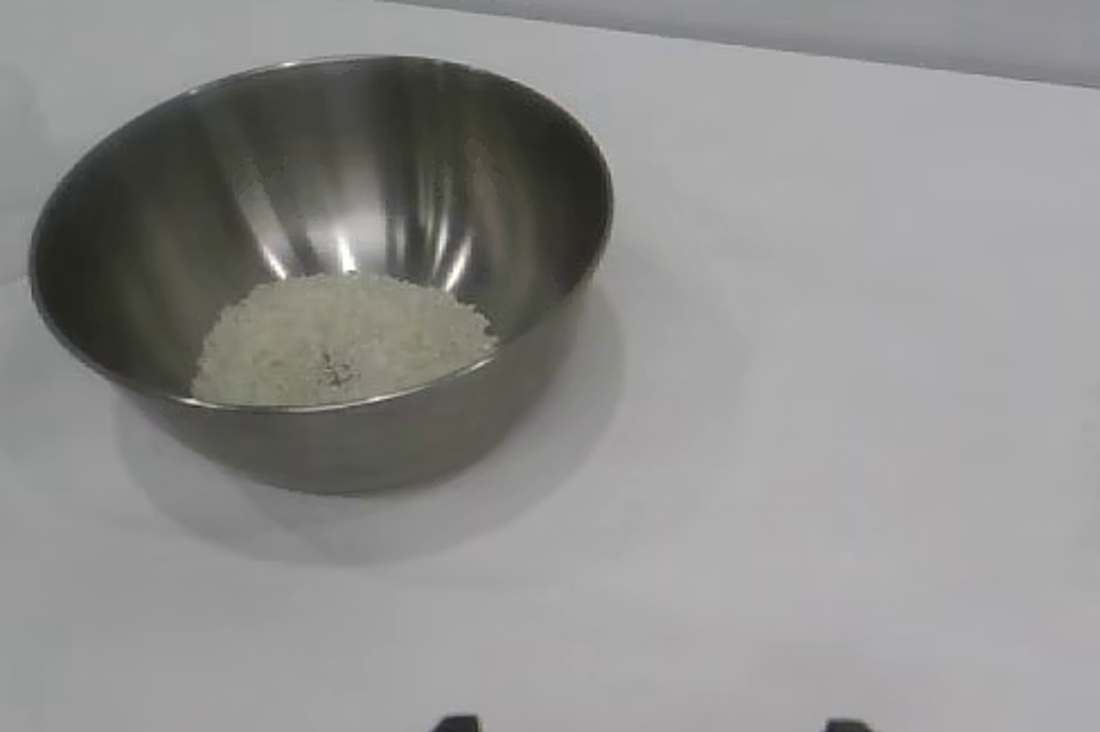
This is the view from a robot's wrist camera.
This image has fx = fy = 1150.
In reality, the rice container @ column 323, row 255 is 16 cm wide.
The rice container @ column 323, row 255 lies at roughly 40 cm from the camera.
